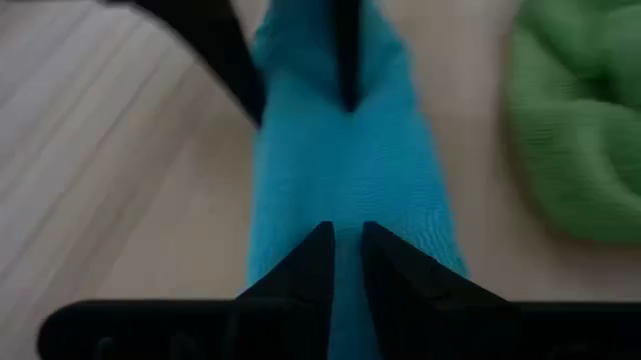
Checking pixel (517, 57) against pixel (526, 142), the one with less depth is pixel (526, 142).
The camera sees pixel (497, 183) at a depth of 132 millimeters.
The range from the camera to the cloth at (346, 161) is 130 millimeters.
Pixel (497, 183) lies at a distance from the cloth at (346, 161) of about 63 millimeters.
